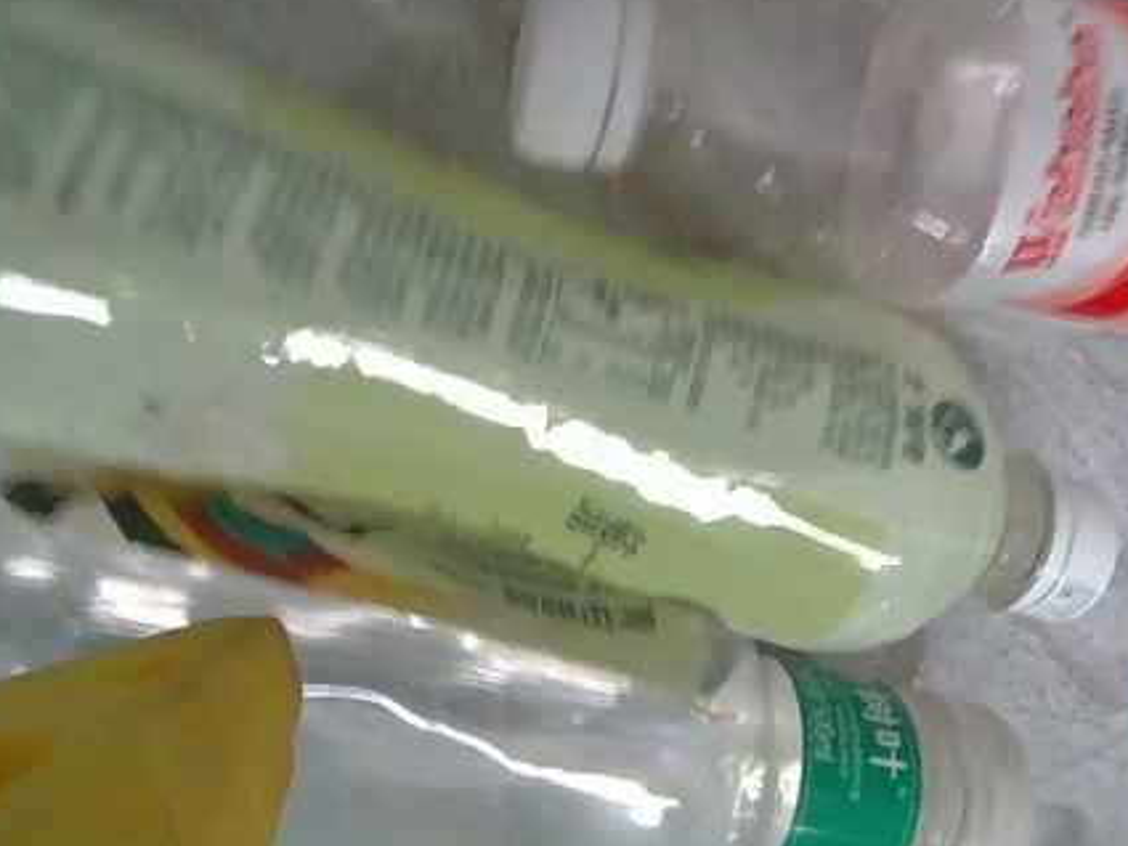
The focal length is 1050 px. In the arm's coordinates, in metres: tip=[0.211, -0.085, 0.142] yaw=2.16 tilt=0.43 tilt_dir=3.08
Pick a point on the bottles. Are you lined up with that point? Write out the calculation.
Bottles: at (452, 412)
Spot straight below the gripper: (603, 471)
Offset right in the image ~ -0.021 m
Offset up in the image ~ 0.010 m
Image right, in the arm's axes = (cos(yaw), sin(yaw)) = (cos(2.16), sin(2.16)) = (-0.556, 0.831)
Image up, in the arm's axes = (-sin(yaw), cos(yaw)) = (-0.831, -0.556)
Move = offset right * image right + offset up * image up = -0.021 * (-0.556, 0.831) + 0.010 * (-0.831, -0.556) = (0.003, -0.023) m
Goal = tip + move = (0.211, -0.085) + (0.003, -0.023) = (0.214, -0.108) m
Distance to move = sqrt(0.003**2 + (-0.023)**2) = 0.023 m
Lined up (within 0.02 m)? 0.023 >= 0.02, so no
